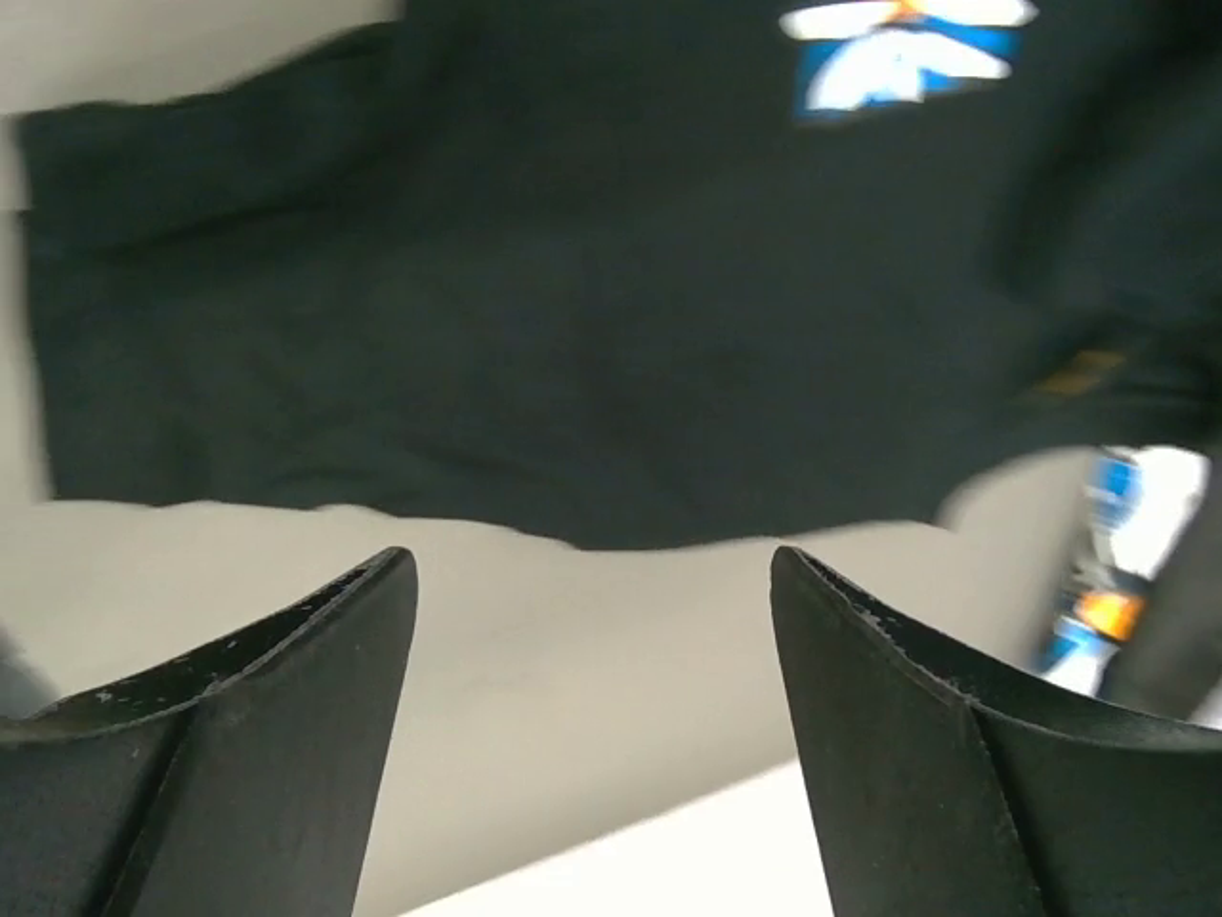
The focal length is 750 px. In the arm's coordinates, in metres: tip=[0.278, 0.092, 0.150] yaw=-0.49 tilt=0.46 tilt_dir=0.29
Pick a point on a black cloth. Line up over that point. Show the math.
Black cloth: pixel (524, 266)
Going straight down, the gripper lands at: (467, 327)
Gap right in the picture ≈ 0.021 m
Gap up in the picture ≈ 0.020 m
Picture right, in the arm's axes = (cos(yaw), sin(yaw)) = (cos(-0.49), sin(-0.49)) = (0.882, -0.471)
Picture up, in the arm's axes = (-sin(yaw), cos(yaw)) = (0.471, 0.882)
Move = gap right × picture right + gap up × picture up = 0.021 × (0.882, -0.471) + 0.020 × (0.471, 0.882) = (0.028, 0.008) m
Goal = tip + move = (0.278, 0.092) + (0.028, 0.008) = (0.306, 0.100) m
Length of the move = √(0.028² + 0.008²) = 0.029 m
Lined up already (within 0.02 m)? 0.029 ≥ 0.02, so no
